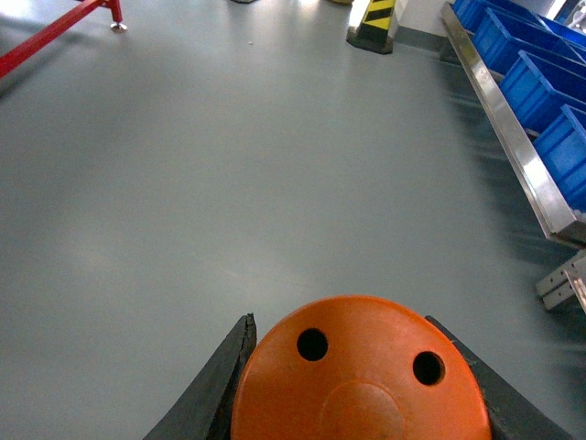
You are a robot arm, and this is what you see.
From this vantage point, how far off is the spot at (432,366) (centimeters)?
Depth: 6.8 cm.
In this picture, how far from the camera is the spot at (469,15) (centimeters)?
Looks like 211.4 cm.
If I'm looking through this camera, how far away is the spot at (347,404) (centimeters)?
I'd say 6.5 cm.
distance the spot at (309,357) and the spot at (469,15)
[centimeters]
Estimated: 260.3 cm.
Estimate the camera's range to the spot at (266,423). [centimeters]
Close to 6.1 cm.
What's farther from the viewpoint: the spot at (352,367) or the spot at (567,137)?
It's the spot at (567,137).
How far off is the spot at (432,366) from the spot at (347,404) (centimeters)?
Just about 1.7 cm.
